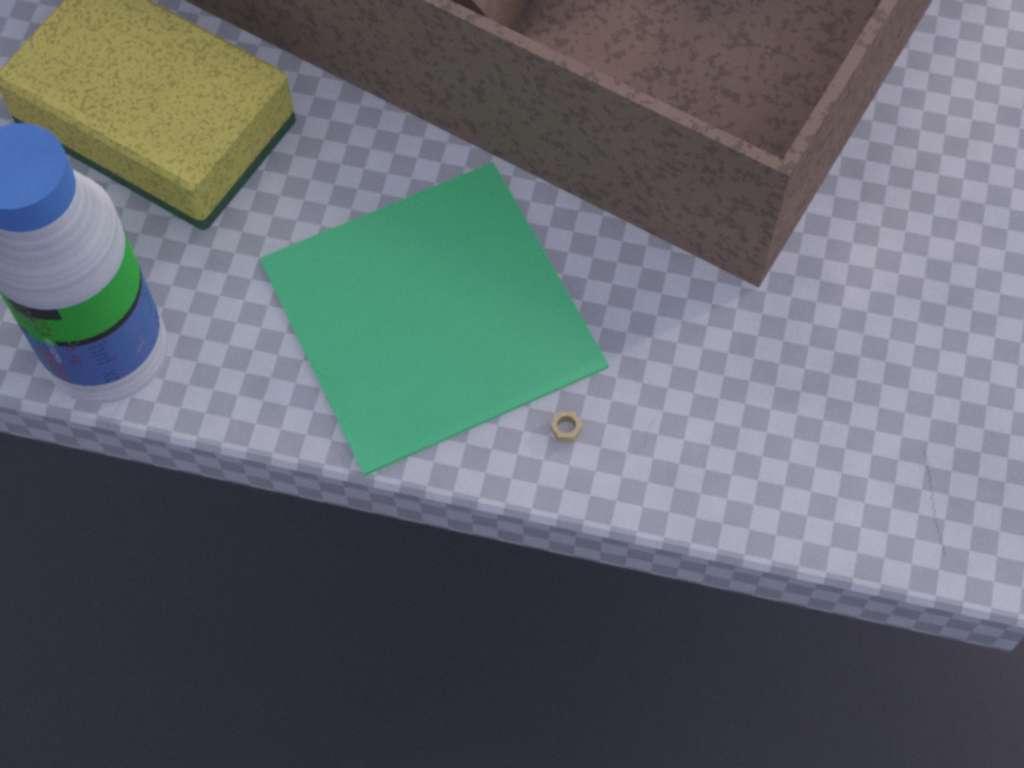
Verify: the bottle @ (73, 274) has smaller depth from the camera than the sponge @ (150, 102).
Answer:
yes
what depth is the surface at (641, 85) at
Answer:
636 mm
How much distance separates the camera from the tile @ (431, 317)?
Answer:
594 mm
what depth is the nut @ (566, 418) at
Answer:
576 mm
How far apart are the sponge @ (150, 102) and the bottle @ (73, 274) in real space, point to point?
Answer:
116 mm
